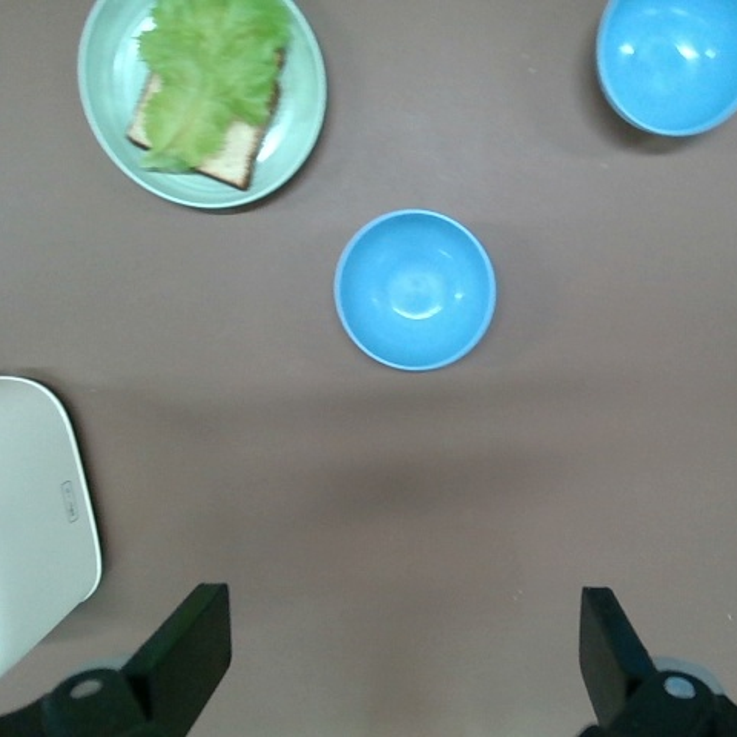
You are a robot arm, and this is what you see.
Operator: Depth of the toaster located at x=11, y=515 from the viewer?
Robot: The toaster located at x=11, y=515 sits about 0.453 m away.
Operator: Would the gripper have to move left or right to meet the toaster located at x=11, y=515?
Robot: left
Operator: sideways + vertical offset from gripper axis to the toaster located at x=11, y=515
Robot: Go 0.324 m to the left and 0.070 m down.
